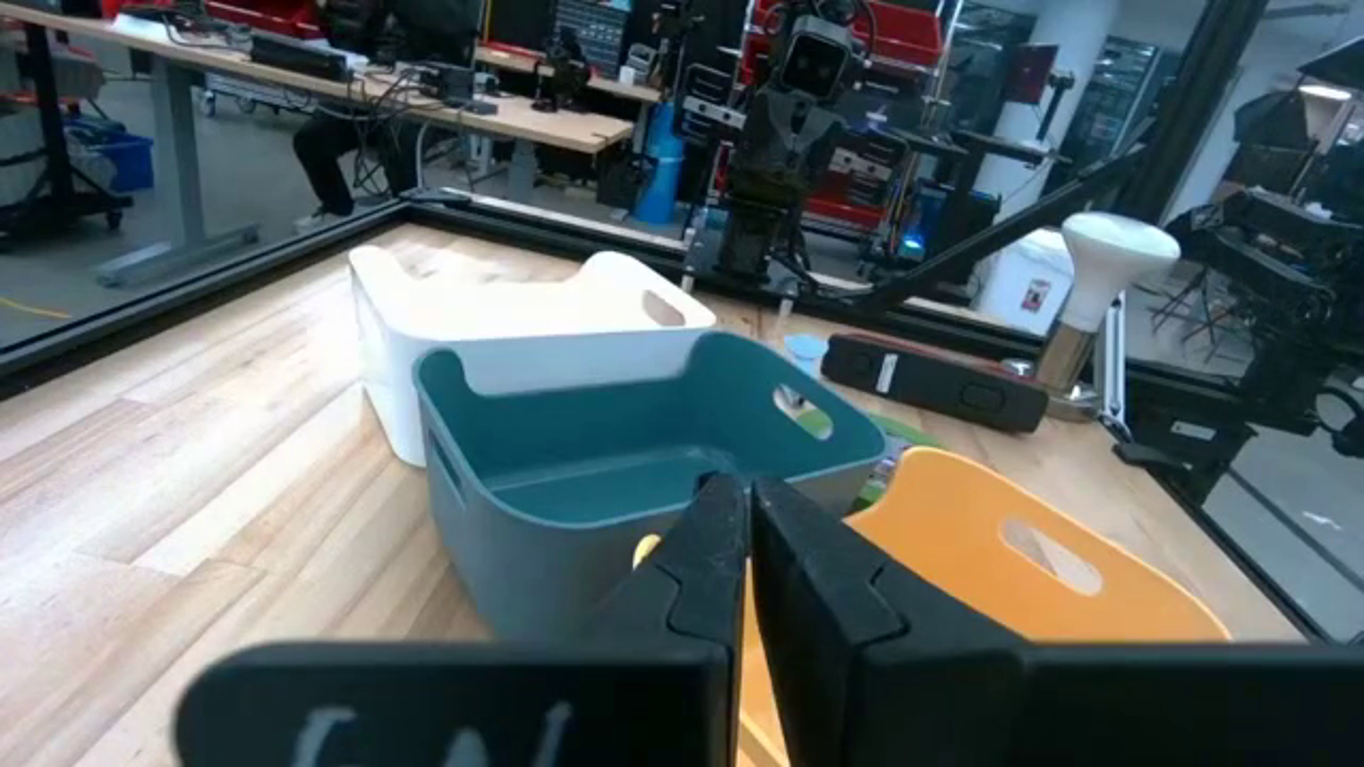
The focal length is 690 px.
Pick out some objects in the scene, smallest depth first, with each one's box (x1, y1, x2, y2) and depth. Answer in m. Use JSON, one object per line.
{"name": "orange plastic bin", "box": [740, 447, 1230, 765], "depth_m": 0.324}
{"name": "white plastic bin", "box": [350, 245, 716, 467], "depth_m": 0.339}
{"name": "teal plastic bin", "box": [416, 332, 884, 639], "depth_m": 0.361}
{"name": "blue plastic crate", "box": [92, 134, 153, 192], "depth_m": 3.025}
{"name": "computer monitor", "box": [1004, 45, 1059, 104], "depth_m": 3.709}
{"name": "white plastic bin", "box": [972, 230, 1074, 337], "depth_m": 3.763}

